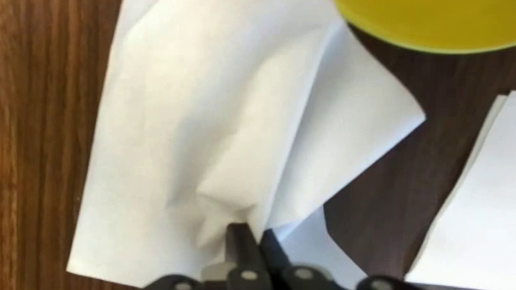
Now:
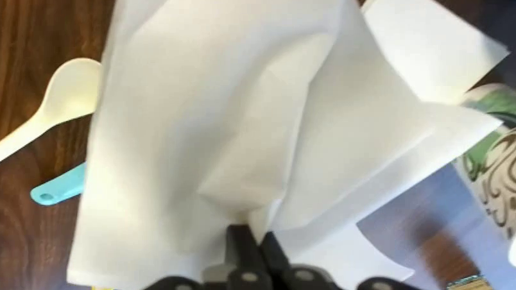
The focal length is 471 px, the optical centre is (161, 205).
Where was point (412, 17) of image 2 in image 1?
out of view
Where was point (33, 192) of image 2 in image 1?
out of view
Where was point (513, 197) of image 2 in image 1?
out of view
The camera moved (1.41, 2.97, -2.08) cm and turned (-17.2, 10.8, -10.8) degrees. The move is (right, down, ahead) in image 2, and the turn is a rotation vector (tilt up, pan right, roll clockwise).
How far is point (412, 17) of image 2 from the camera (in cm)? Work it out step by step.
Match in image 1: out of view, so can't triangulate
Depth ~ 29.7 cm
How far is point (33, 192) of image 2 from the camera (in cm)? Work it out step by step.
Match in image 1: out of view, so can't triangulate
Depth ~ 35.0 cm
